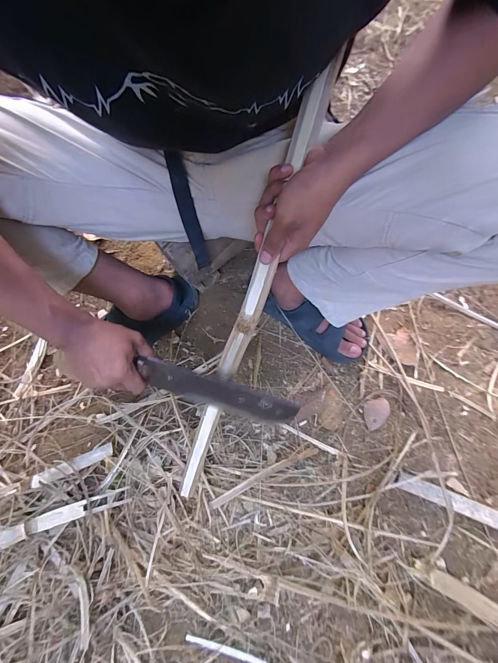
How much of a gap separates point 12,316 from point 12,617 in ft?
1.55

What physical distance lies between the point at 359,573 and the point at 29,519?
525mm

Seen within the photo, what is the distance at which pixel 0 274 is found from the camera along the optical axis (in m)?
0.31

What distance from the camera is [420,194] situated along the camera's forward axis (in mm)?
281

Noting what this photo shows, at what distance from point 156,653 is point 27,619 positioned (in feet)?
0.64

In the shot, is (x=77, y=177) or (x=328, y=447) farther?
(x=328, y=447)

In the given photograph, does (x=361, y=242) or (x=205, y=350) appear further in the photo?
(x=205, y=350)

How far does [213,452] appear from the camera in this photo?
519 mm

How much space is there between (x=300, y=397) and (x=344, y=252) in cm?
28.2

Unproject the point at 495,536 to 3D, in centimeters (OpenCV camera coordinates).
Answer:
(39.6, 33.0, 46.9)

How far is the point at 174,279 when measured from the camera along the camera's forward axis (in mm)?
573

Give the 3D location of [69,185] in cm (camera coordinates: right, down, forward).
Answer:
(-22.2, -18.0, 36.0)

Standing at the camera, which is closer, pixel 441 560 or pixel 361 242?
pixel 361 242

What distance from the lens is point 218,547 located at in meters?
0.46

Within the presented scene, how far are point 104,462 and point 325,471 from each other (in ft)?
1.29

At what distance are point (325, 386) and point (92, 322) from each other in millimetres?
410

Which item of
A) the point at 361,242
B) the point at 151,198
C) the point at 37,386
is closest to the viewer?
the point at 361,242

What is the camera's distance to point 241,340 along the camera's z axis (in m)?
0.39

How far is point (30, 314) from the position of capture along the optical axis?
0.33 metres

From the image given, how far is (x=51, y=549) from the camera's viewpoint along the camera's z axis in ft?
1.52

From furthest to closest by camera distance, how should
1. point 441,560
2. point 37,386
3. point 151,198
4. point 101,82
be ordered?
point 37,386
point 441,560
point 151,198
point 101,82

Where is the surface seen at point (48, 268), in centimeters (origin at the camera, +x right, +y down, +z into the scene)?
(-27.1, -8.5, 39.4)

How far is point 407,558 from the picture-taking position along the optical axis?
46.0cm
